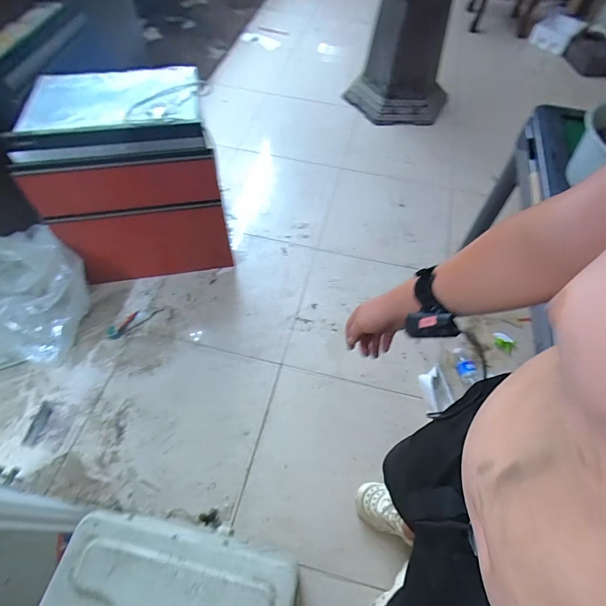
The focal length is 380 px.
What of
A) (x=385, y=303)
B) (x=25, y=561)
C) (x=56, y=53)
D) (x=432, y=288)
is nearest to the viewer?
(x=432, y=288)

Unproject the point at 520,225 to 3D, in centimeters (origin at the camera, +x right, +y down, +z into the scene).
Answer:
(23.1, -8.2, 39.9)

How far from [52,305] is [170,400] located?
51.5 centimetres

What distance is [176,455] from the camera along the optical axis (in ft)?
4.03

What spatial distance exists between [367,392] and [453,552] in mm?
987

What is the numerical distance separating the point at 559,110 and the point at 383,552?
4.305 feet

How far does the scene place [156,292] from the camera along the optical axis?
5.049ft

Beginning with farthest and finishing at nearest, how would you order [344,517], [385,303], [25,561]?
[344,517] > [25,561] > [385,303]

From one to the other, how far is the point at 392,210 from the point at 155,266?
109.1 centimetres

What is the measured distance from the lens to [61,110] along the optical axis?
1.19m

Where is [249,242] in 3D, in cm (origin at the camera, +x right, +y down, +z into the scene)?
(-23.0, -26.0, 164.5)

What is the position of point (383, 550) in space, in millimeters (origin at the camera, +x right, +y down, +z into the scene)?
(233, 720, 1094)

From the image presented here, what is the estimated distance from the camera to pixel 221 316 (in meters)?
1.49

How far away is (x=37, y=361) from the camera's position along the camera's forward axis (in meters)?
1.32

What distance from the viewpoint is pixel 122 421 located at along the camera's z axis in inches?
50.10

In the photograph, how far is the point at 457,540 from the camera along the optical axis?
14.64 inches

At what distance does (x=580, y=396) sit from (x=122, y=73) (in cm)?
149.7

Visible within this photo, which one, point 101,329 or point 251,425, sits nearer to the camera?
point 251,425

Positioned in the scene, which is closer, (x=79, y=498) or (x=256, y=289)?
(x=79, y=498)

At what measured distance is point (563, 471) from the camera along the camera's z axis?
0.22 m

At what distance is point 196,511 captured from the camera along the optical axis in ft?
3.73

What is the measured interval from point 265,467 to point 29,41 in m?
1.70
